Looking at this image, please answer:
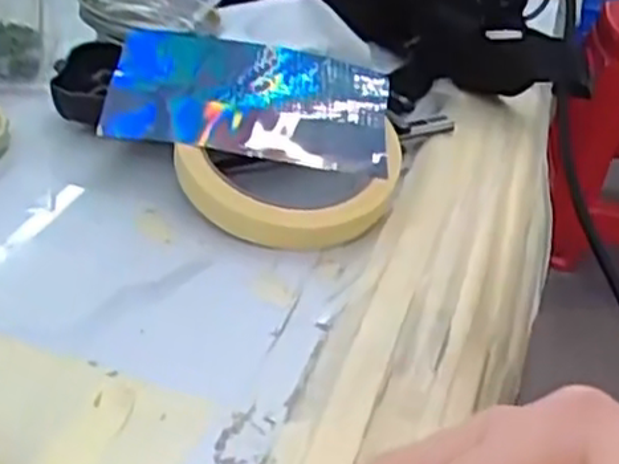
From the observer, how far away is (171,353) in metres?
0.299

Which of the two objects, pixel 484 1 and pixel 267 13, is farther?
pixel 484 1

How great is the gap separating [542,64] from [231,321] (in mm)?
253

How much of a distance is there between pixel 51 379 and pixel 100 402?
1.8 centimetres

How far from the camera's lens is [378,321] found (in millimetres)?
317

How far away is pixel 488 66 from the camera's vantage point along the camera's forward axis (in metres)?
0.499

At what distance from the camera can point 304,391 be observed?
0.290 metres

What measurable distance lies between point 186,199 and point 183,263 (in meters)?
0.040

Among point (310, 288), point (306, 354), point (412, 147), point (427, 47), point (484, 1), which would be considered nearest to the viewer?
point (306, 354)

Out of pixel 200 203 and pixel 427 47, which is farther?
pixel 427 47

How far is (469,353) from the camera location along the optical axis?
312 mm

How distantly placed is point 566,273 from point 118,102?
1526mm

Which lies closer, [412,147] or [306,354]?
[306,354]

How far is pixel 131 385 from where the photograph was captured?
284mm

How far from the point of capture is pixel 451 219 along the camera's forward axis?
0.378m

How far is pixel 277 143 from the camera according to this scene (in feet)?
1.249

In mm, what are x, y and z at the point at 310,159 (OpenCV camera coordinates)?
(1, -31, 380)

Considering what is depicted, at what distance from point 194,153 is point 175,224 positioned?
0.101ft

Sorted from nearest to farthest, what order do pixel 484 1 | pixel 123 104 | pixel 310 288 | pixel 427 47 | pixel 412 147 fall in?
pixel 310 288
pixel 123 104
pixel 412 147
pixel 427 47
pixel 484 1

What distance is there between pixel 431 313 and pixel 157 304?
101 millimetres

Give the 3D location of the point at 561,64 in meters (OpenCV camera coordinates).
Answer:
(0.136, -0.091, 0.478)

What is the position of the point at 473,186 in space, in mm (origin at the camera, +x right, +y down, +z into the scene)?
(76, -21, 409)

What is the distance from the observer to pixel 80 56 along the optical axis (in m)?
0.446
